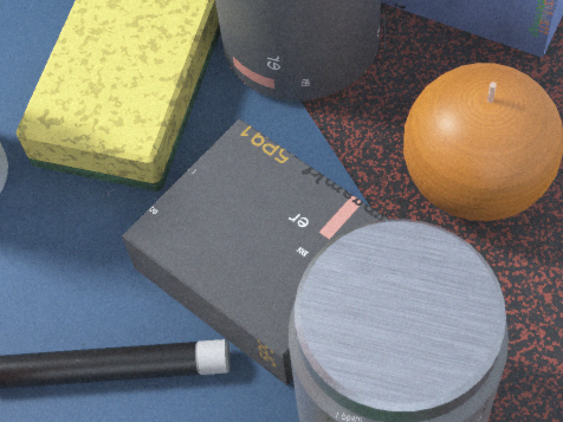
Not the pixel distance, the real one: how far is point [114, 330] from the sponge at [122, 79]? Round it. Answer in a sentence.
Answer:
In the real scene, point [114, 330] and the sponge at [122, 79] are separated by 11 cm, point to point.
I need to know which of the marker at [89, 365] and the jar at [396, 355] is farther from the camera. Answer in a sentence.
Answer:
From the camera's viewpoint, the farther of the marker at [89, 365] and the jar at [396, 355] is the marker.
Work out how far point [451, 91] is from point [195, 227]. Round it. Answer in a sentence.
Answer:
The vector from point [451, 91] to point [195, 227] has a length of 12 cm.
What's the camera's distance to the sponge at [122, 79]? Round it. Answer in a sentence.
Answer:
The distance from the camera to the sponge at [122, 79] is 49 cm.
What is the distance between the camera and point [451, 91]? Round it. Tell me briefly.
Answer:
Point [451, 91] appears at a camera distance of 44 cm.
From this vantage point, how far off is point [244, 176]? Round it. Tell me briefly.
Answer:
Along the camera's viewing axis, point [244, 176] is 45 cm out.
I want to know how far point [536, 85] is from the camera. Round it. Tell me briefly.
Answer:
The z-distance from the camera to point [536, 85] is 44 cm.
